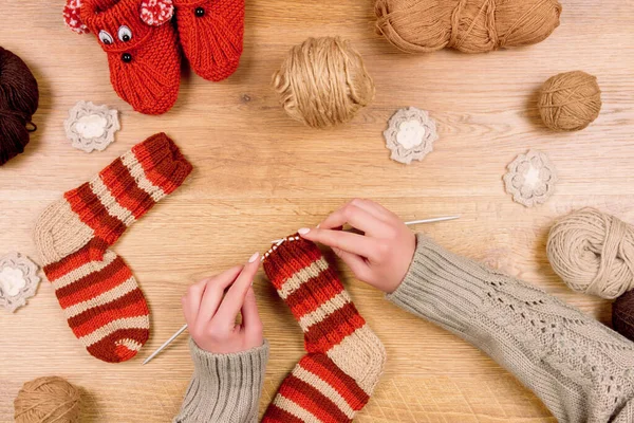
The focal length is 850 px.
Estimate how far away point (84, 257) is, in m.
1.054
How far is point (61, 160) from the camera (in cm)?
106.1
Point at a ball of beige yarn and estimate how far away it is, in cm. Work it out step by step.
Position in the image: (323, 83)
Opposite edges: (273, 80), (373, 84)
Size in the image = sqrt((373 - 273)^2 + (84 - 80)^2) = 100 px
Real size ≈ 11.3 cm
Depth = focal length * real size / size in the image = 850 * 11.3 / 100 = 96.0 cm
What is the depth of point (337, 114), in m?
0.972
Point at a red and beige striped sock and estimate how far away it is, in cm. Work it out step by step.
Position in the image: (90, 241)
Opposite edges: (84, 345), (134, 146)
Size in the image = sqrt((134 - 84)^2 + (345 - 146)^2) = 205 px
Real size ≈ 25.3 cm
Depth = focal length * real size / size in the image = 850 * 25.3 / 205 = 104.9 cm
